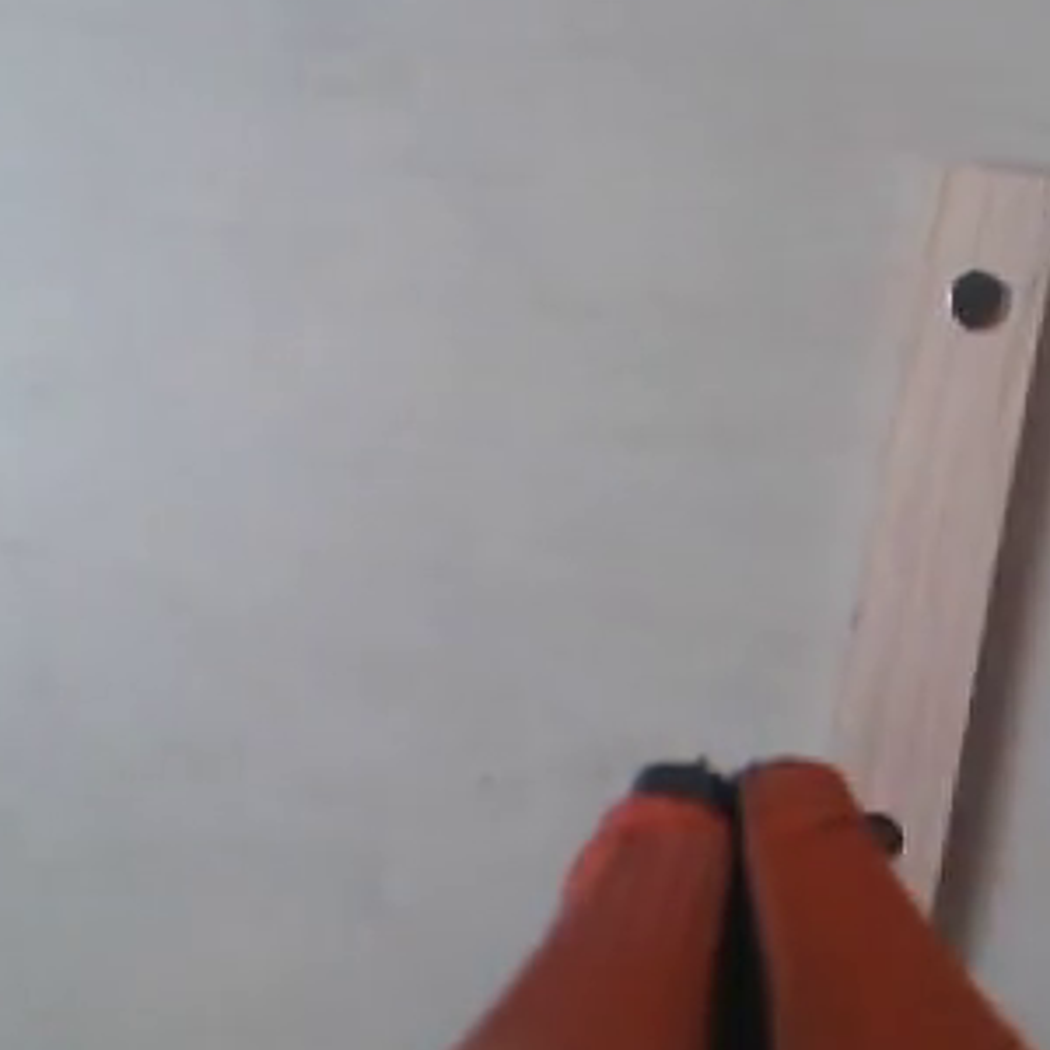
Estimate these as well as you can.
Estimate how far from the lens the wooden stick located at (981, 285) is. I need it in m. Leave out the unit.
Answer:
0.231
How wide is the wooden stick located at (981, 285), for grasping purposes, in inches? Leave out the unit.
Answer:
0.7
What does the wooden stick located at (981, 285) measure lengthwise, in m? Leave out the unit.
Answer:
0.089
